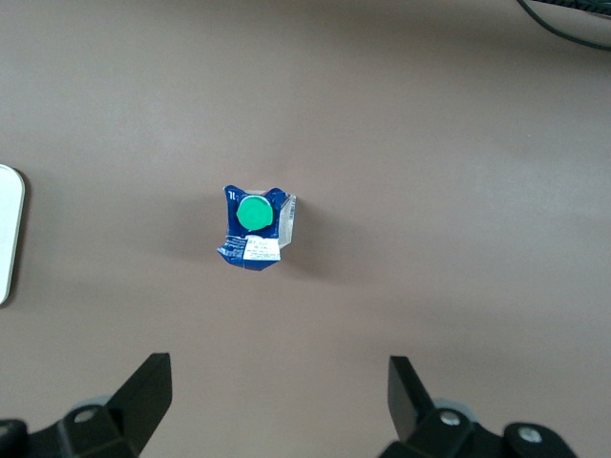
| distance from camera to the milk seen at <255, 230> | 0.348 meters |
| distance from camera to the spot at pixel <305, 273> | 0.555 meters |
